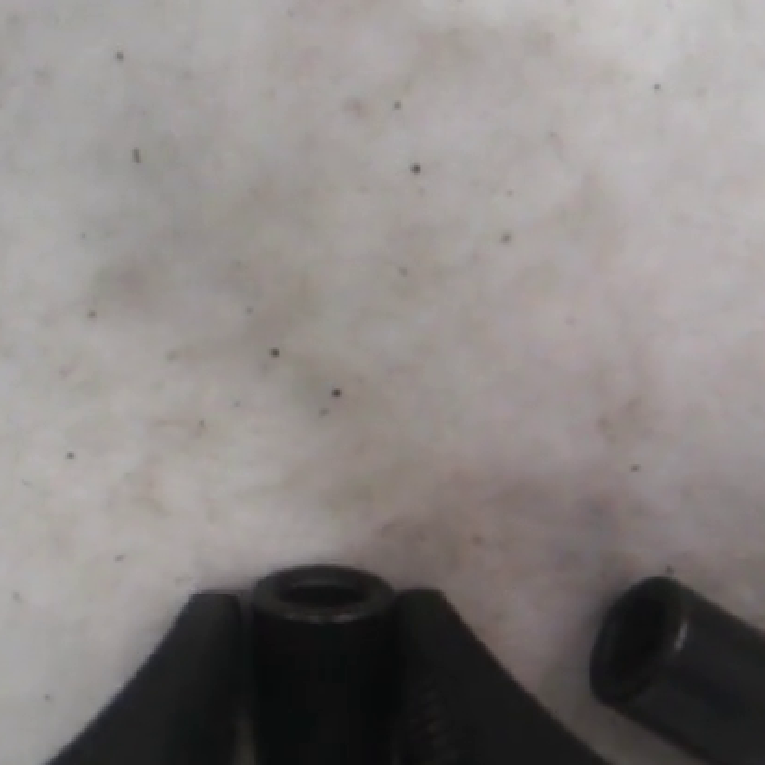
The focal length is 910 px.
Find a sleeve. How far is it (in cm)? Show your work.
Location: (322, 734)
Endpoints: (251, 724), (395, 720)
Apparent size = √((395 - 251)² + (724 - 720)²) = 144 px
Real size ≈ 1.8 cm
Distance from the camera = focal length × real size / apparent size = 910 × 1.8 / 144 = 11.4 cm
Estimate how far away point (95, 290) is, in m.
0.113
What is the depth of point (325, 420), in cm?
11.6
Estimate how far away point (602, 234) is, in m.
0.111
